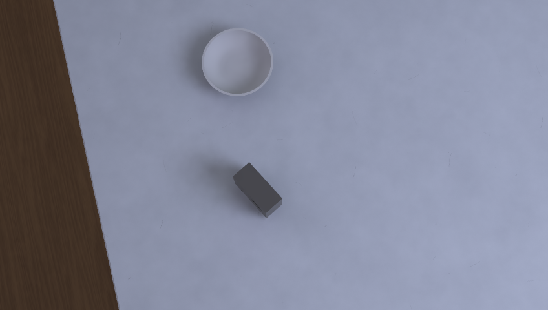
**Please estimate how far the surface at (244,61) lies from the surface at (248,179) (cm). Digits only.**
18

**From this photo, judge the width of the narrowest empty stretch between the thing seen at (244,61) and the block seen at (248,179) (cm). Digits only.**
9

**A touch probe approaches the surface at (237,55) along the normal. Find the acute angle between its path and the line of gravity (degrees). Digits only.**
0

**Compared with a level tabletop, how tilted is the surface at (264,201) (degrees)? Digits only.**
0

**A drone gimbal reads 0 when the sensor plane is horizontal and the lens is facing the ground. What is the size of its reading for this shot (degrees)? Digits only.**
12

